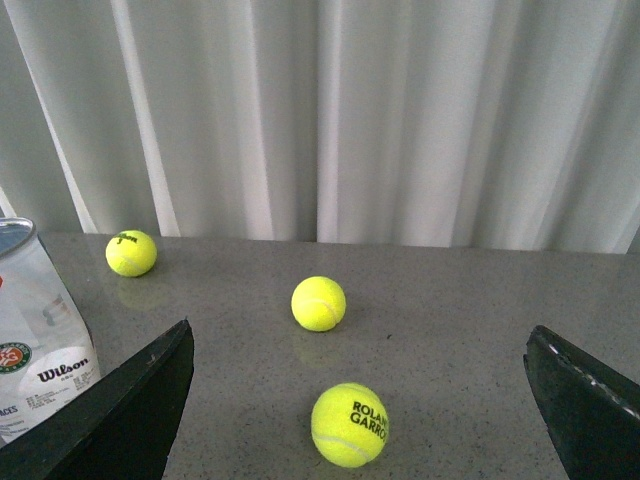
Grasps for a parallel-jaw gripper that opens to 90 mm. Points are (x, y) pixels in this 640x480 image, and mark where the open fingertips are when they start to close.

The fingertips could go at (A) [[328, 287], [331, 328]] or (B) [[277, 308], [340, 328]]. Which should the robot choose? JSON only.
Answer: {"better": "A", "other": "slips"}

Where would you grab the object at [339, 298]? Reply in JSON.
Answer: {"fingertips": [[285, 303], [352, 308]]}

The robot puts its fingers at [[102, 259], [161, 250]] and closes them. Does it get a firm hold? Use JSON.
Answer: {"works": true}

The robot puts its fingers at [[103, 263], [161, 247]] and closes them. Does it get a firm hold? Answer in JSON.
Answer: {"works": true}

